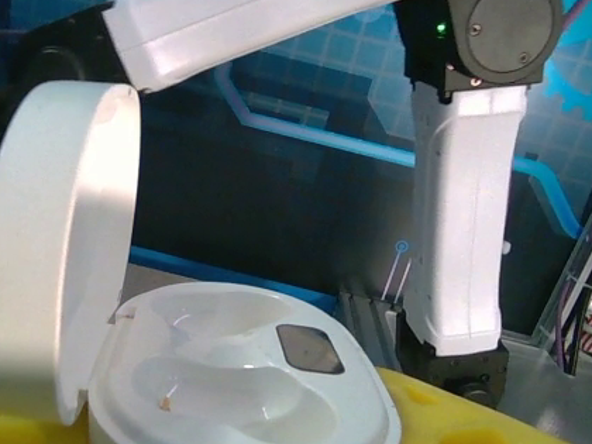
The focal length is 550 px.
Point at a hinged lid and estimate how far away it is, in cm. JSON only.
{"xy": [55, 233], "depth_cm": 5.3}
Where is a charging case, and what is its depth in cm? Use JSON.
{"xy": [243, 419], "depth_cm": 6.3}
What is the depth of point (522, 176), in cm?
70.2
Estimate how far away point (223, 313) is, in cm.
8.6
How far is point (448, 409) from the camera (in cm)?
7.3
